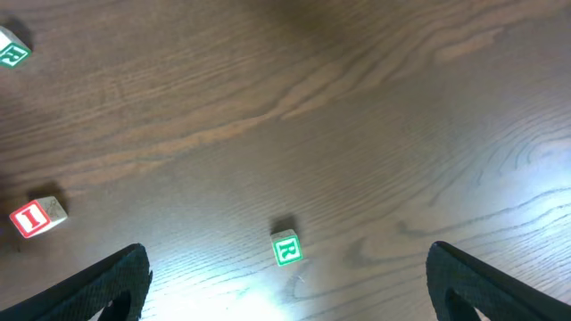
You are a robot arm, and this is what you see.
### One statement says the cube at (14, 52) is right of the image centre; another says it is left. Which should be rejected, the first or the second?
The first

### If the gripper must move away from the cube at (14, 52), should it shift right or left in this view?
Right

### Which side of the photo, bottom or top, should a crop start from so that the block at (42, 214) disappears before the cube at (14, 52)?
Bottom

